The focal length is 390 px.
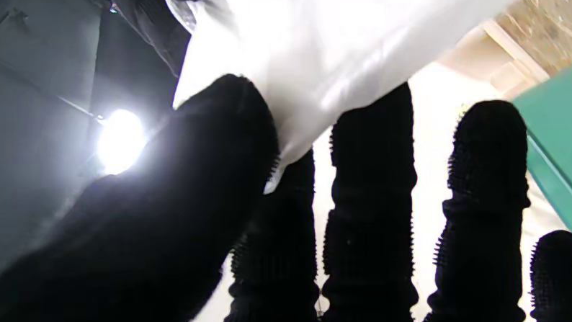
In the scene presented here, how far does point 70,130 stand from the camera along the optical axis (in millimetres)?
2772

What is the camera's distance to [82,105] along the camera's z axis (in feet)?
9.54

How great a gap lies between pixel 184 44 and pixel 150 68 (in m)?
3.44

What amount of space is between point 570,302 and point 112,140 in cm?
310.4

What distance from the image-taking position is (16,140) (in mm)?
2514

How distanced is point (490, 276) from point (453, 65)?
3.178ft

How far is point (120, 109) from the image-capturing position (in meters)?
3.15

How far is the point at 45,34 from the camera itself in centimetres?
298.4

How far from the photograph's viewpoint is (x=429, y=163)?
2.779 feet

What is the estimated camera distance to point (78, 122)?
9.307 feet

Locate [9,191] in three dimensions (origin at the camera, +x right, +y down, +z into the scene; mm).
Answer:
(-1468, 179, 2345)

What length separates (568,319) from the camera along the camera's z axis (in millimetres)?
103

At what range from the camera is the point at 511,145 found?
10.7cm

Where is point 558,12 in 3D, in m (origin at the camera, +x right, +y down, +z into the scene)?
(0.348, -0.191, 0.475)

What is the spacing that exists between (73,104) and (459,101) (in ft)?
8.76

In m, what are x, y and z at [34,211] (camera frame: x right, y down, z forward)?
(-1.366, 0.289, 2.373)
